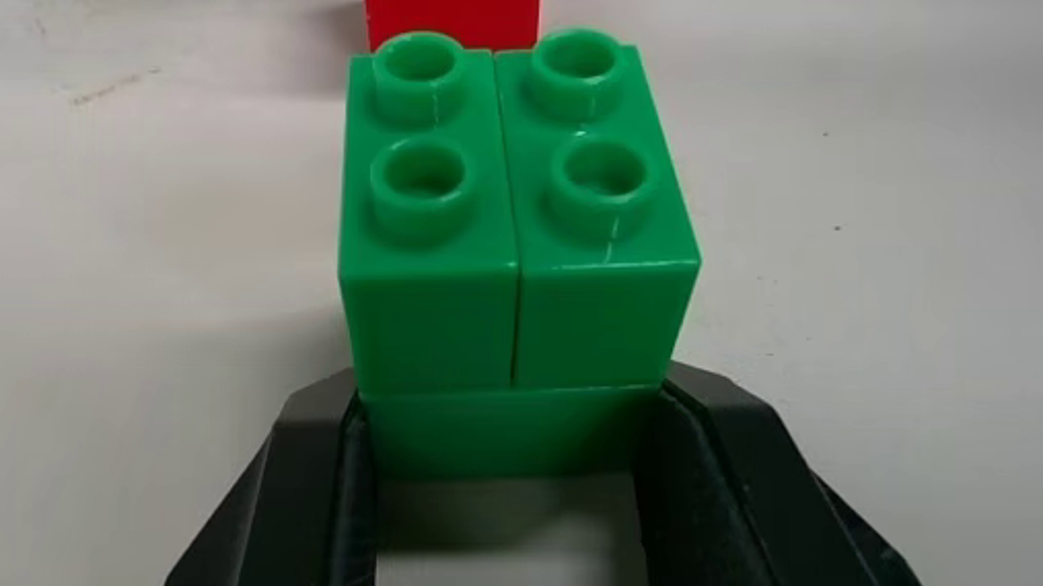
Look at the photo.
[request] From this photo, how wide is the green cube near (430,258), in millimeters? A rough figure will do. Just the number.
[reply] 16
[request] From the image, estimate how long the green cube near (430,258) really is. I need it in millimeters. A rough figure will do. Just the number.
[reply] 40
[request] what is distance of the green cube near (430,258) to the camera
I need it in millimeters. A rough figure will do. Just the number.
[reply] 76
